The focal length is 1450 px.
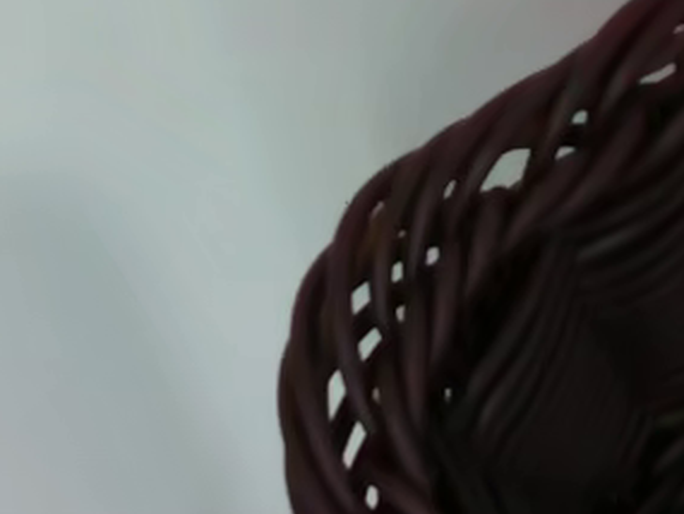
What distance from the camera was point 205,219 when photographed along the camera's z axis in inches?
10.41

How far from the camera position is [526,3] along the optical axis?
26.3 centimetres

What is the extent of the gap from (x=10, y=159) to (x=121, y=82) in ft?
0.08

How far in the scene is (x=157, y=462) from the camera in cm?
26.1

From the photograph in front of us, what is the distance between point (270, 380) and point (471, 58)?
68mm

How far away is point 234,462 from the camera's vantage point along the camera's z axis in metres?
0.26

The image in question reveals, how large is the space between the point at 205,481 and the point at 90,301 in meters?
0.04

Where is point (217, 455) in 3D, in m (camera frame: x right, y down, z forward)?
(-0.022, 0.035, 0.259)

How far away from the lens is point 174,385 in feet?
0.86

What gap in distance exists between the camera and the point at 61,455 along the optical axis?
0.26 metres

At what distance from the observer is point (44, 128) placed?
0.27 meters

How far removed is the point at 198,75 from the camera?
267mm

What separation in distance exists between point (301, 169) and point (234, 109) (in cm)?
1.7

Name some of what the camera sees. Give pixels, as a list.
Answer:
- brown basket [666, 383]

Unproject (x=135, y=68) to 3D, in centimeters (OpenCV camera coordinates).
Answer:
(-3.9, -3.5, 26.9)
